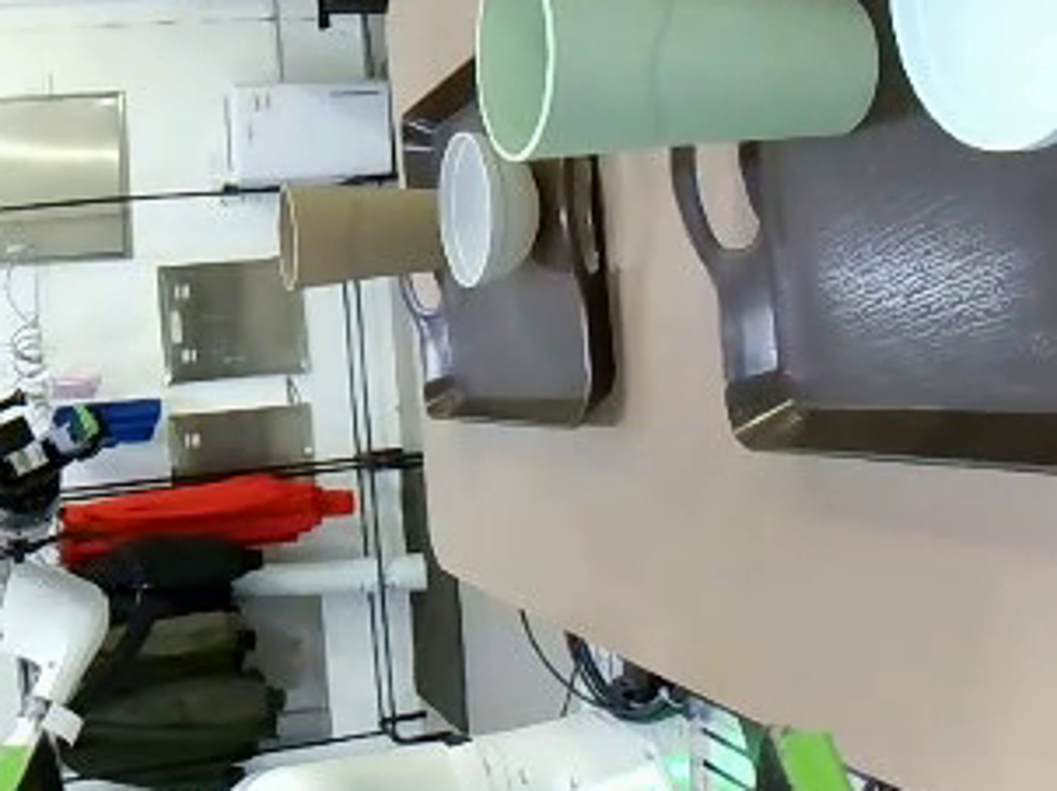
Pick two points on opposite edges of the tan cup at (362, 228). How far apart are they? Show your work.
Actual size ≈ 7.3 cm
Opposite edges: (362, 187), (362, 278)
Size in the image = 278 - 187 = 91 px
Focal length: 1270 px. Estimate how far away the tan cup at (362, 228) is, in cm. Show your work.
Depth = focal length · actual size / size in the image = 1270 · 7.3 / 91 = 101.9 cm
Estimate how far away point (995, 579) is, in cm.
47.4
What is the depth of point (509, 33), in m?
0.531
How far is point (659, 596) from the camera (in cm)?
78.8
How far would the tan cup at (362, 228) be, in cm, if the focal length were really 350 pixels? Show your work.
Depth = focal length · actual size / size in the image = 350 · 7.3 / 91 = 28.1 cm
